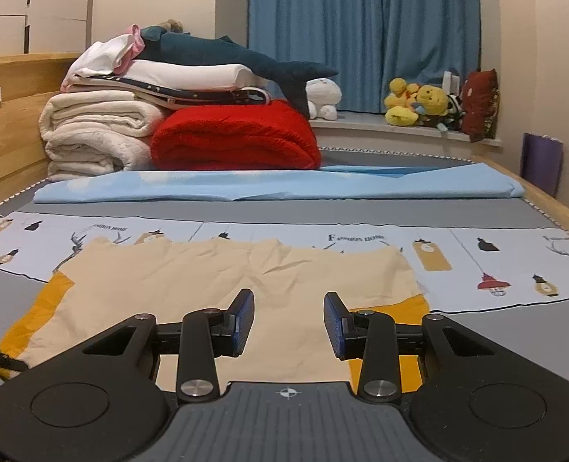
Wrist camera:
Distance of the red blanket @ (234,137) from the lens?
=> 37.1in, roughly.
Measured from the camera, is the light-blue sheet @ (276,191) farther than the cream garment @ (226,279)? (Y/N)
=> Y
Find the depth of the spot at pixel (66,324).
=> I'd estimate 14.0in.
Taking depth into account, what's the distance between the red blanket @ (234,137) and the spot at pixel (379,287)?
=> Around 27.6in, point to point.
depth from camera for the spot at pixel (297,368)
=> It's about 12.8in away.
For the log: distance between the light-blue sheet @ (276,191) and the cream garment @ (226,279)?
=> Somewhere around 19.6in.
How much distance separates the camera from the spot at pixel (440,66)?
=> 70.2in, roughly.
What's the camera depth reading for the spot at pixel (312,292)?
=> 17.2in from the camera.
